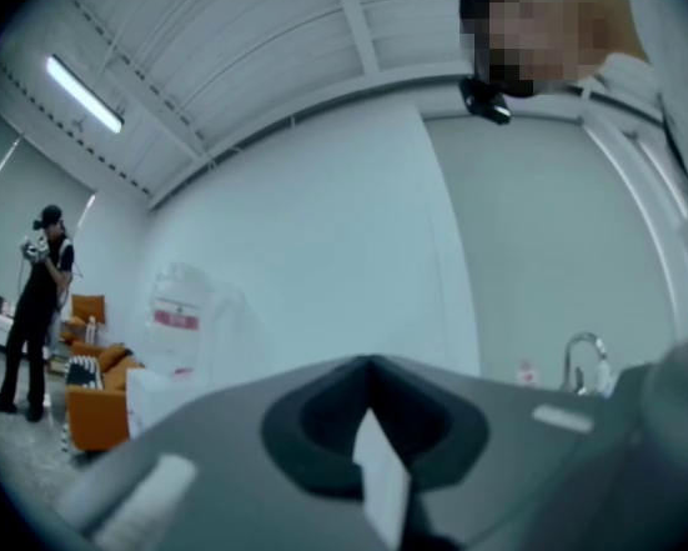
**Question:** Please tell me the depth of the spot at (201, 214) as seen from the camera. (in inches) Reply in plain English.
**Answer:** I'd say 53.8 inches.

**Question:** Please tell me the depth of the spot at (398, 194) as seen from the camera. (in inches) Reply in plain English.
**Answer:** I'd say 27.5 inches.

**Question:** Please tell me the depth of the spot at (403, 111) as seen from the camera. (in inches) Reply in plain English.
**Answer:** I'd say 35.0 inches.

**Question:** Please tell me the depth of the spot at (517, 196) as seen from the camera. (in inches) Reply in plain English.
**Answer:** I'd say 25.4 inches.

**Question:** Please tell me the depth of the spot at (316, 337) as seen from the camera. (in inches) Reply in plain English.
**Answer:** I'd say 25.2 inches.

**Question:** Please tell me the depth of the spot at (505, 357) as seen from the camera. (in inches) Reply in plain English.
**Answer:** I'd say 20.1 inches.

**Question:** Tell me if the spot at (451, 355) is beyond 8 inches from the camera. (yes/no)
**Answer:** yes

